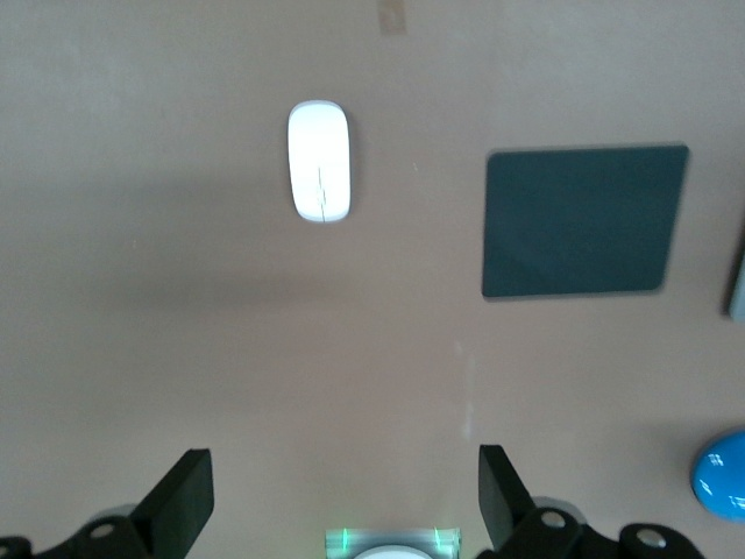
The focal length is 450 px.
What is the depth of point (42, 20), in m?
0.397
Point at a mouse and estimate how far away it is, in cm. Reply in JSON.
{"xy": [317, 127], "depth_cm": 43.0}
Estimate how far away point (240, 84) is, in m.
0.419
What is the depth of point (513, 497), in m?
0.115
